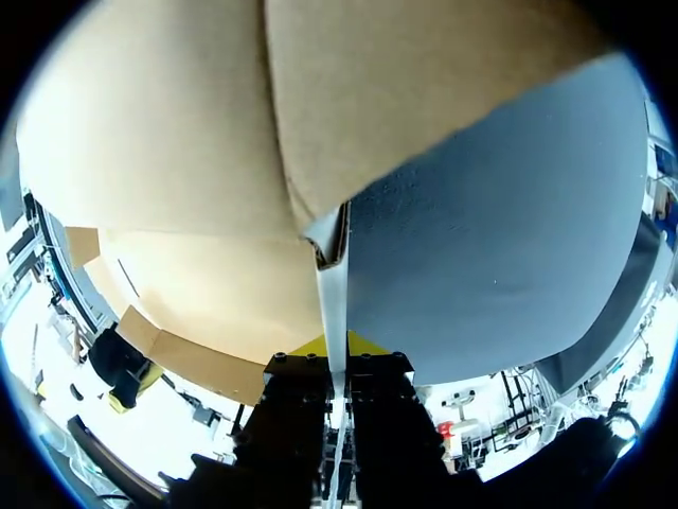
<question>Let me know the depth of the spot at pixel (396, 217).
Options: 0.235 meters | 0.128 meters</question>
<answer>0.128 meters</answer>
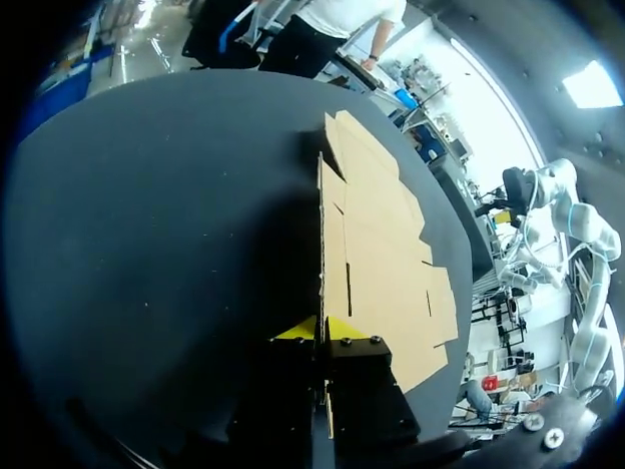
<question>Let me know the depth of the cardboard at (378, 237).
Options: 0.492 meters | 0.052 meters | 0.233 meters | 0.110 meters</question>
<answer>0.233 meters</answer>
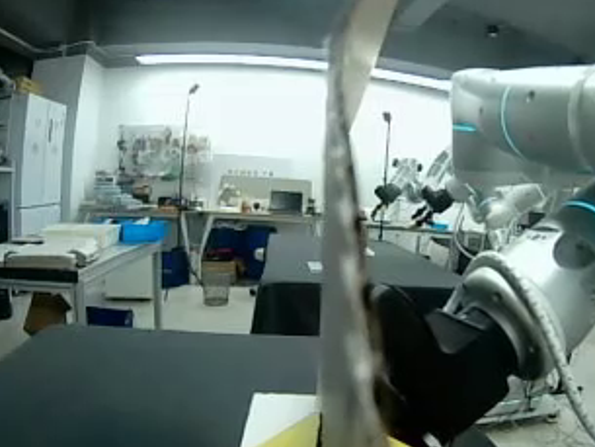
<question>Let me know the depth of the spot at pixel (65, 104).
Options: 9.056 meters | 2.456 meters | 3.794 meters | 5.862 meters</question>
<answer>3.794 meters</answer>
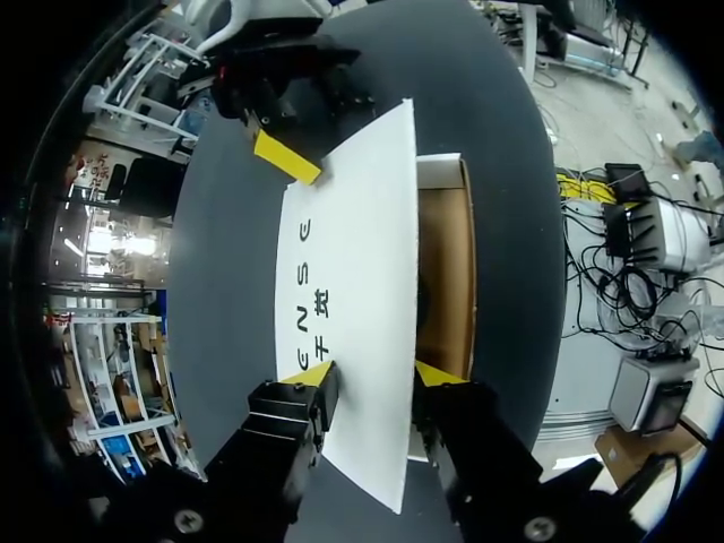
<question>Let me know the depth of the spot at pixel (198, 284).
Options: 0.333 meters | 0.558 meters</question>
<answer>0.333 meters</answer>
